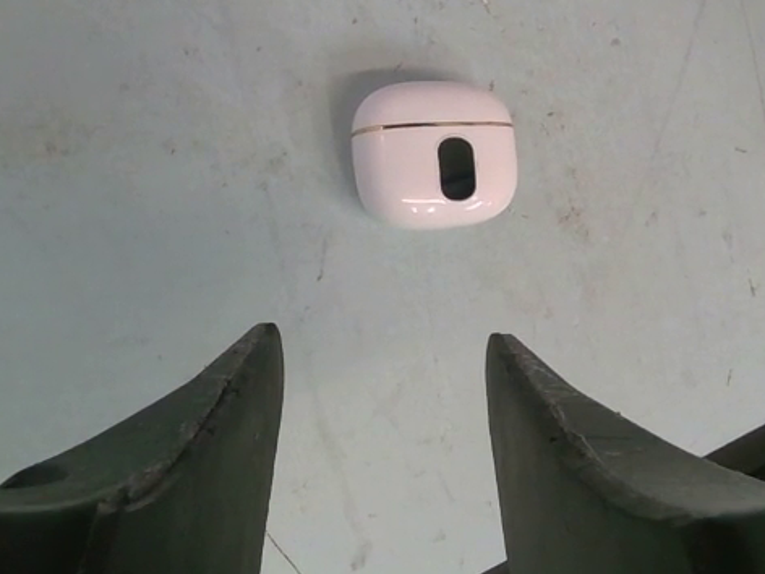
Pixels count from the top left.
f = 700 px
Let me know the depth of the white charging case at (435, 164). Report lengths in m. 0.205 m
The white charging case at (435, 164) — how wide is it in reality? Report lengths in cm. 5.2 cm
